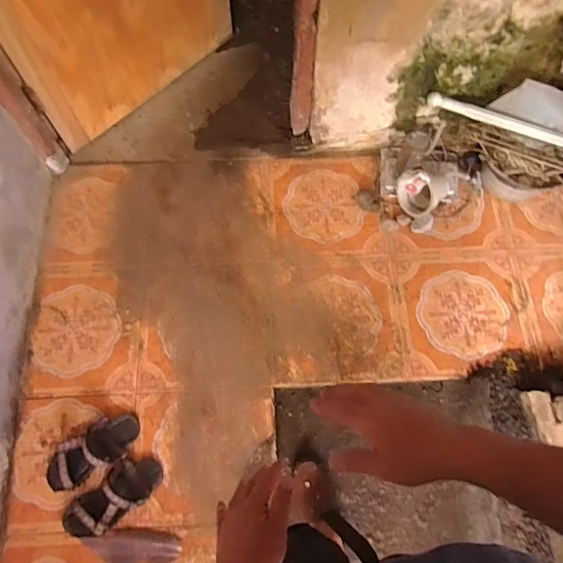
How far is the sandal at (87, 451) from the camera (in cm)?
128.4
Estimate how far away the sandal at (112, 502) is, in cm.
122.9
